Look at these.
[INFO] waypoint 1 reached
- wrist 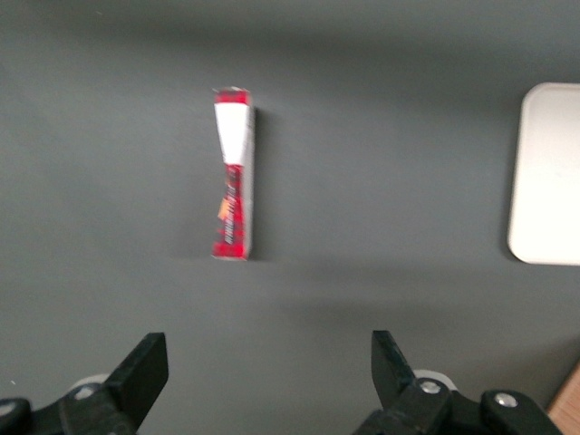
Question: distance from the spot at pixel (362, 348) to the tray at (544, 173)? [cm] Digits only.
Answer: 38.5

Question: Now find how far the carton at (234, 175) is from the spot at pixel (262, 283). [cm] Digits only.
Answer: 19.7

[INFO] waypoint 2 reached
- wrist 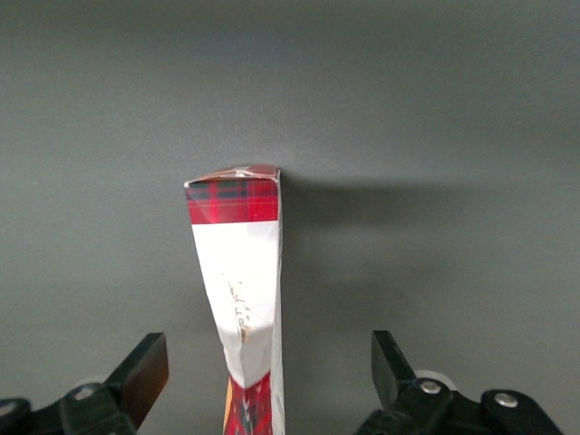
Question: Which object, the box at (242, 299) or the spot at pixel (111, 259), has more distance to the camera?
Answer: spot at pixel (111, 259)

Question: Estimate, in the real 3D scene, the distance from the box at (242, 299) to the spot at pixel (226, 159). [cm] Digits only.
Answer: 12.0

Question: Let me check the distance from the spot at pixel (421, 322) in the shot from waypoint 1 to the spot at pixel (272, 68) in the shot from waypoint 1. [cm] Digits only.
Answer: 45.5

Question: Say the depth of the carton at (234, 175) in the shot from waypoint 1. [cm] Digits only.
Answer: 43.4

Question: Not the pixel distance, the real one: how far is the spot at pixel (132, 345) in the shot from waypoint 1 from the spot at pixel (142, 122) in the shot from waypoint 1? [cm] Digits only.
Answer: 35.6

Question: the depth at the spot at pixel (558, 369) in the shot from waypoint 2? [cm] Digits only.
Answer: 27.3

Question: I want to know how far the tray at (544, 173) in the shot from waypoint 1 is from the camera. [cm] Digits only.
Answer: 52.5

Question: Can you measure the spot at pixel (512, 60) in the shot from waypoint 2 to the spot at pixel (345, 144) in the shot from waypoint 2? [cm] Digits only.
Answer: 12.2

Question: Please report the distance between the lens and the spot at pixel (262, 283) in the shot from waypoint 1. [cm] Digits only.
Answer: 55.3

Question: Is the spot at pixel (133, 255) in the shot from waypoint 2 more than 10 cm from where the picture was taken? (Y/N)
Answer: Y

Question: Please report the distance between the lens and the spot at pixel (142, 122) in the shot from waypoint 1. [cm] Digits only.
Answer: 52.7

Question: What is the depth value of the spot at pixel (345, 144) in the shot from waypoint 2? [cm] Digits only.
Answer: 24.3

